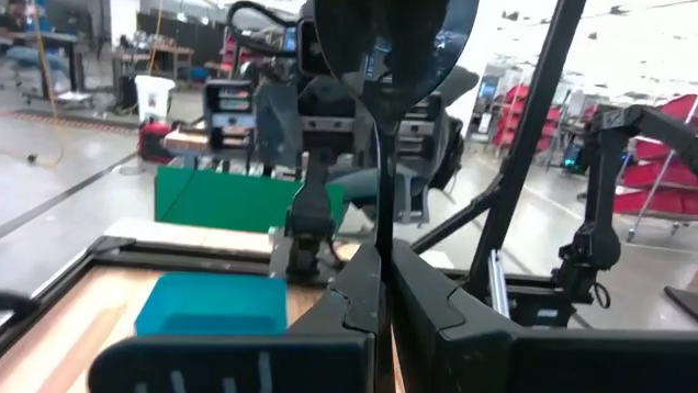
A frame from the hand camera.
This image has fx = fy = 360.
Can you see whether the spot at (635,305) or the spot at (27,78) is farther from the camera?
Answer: spot at (27,78)
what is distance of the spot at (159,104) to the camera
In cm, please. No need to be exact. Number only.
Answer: 448
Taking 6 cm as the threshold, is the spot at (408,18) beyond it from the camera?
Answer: yes
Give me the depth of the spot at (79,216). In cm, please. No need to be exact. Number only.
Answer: 250
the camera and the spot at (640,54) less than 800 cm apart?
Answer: yes
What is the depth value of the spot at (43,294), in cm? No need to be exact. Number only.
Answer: 51
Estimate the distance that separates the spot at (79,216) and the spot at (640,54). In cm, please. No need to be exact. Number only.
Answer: 608
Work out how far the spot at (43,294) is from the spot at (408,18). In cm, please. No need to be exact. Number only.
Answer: 64
